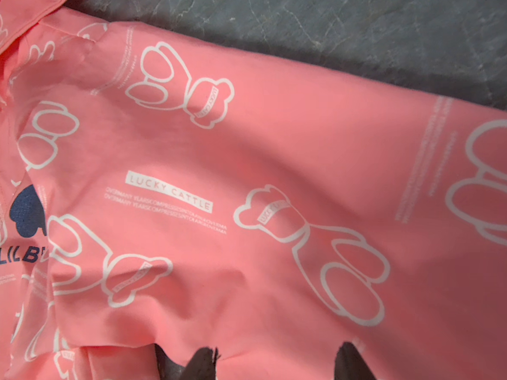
Query: If a box is put right beside the pink jacket located at <199, 194> on its right-hand side in the picture, is it horizontally closer to the navy bear logo located at <25, 210> than the pink jacket located at <199, 194> is?
Result: no
Query: If someone at the camera is told to take the leftmost of the two, which do they pick, the navy bear logo located at <25, 210> or the pink jacket located at <199, 194>?
Result: the navy bear logo
Query: With only the camera's flash as light, would the navy bear logo located at <25, 210> receive less flash light than the pink jacket located at <199, 194>?
Result: yes
Query: With focus locked on the pink jacket located at <199, 194>, does the navy bear logo located at <25, 210> sit behind the focus or in front of the focus?
Result: behind the focus
